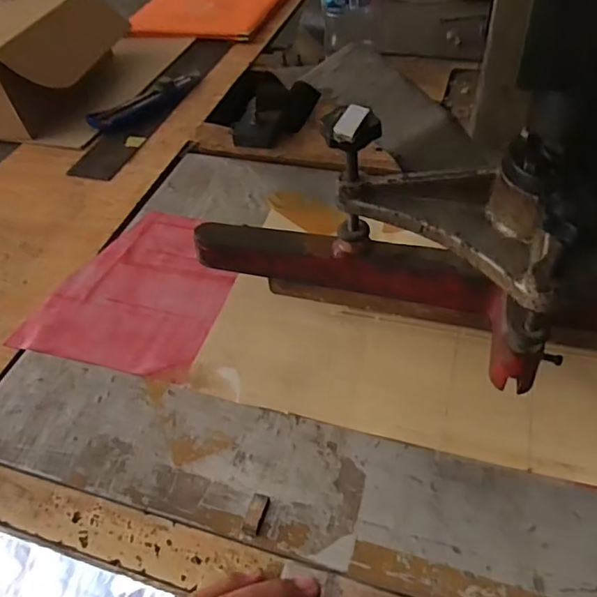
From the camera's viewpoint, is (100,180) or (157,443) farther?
(100,180)

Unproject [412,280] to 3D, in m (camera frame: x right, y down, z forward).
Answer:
(0.082, -0.013, 0.387)

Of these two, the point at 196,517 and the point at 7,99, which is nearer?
the point at 196,517

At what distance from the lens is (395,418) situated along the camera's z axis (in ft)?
1.269

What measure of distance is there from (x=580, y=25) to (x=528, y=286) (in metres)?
0.123

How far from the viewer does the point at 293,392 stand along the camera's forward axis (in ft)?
1.331

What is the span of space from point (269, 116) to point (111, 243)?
24.8cm

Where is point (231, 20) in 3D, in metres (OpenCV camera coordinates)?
(-0.111, -0.460, 0.888)

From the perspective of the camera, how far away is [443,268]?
0.379 meters

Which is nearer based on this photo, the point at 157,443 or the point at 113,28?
the point at 157,443

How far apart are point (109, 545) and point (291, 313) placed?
0.217 metres

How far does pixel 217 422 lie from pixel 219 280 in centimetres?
14.9

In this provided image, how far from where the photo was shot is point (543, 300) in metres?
0.278

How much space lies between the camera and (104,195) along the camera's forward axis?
0.610 metres

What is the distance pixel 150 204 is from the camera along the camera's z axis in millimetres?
581

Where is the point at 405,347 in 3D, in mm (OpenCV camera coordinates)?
(85, 39, 424)

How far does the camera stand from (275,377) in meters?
0.416

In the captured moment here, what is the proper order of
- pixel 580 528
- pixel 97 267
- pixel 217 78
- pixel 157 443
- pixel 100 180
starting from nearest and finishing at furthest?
pixel 580 528 → pixel 157 443 → pixel 97 267 → pixel 100 180 → pixel 217 78

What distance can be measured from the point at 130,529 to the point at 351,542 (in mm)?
143

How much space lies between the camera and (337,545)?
32.9cm

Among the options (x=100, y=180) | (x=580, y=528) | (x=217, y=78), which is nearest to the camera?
(x=580, y=528)

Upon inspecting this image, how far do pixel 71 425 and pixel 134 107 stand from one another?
1.513ft

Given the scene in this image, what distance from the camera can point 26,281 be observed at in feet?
1.694
